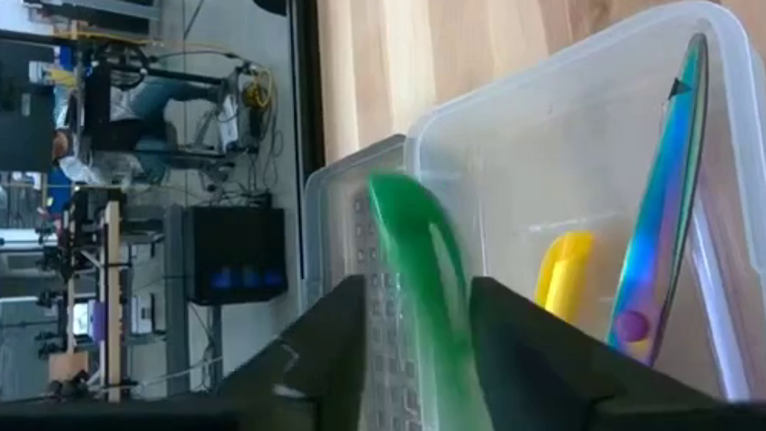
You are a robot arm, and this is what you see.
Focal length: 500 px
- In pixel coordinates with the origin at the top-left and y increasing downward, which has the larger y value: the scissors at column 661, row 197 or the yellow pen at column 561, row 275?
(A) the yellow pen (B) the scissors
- A
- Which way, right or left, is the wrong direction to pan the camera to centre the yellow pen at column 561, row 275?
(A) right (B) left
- B
